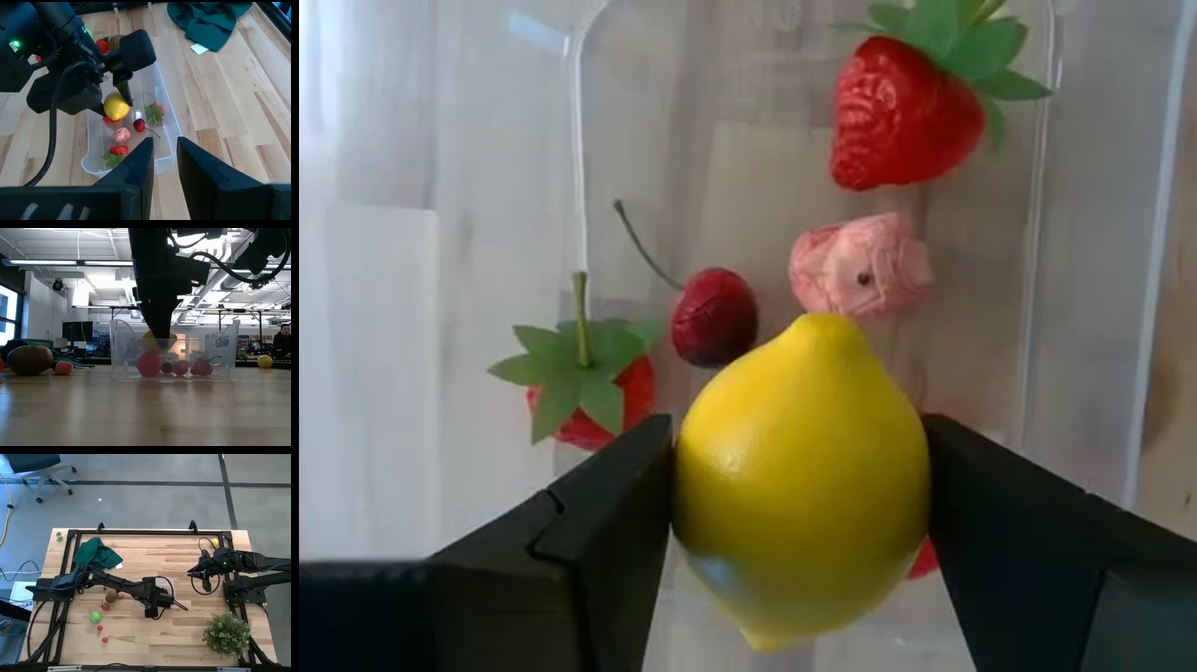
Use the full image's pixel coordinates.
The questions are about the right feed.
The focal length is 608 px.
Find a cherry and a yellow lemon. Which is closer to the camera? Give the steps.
Cherry: at (717, 313), depth ~ 14.1 cm
Yellow lemon: at (802, 474), depth ~ 8.5 cm
Comparison: 8.5 < 14.1
Answer: yellow lemon
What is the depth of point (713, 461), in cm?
8.9
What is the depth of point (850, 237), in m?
0.126
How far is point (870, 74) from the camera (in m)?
0.113
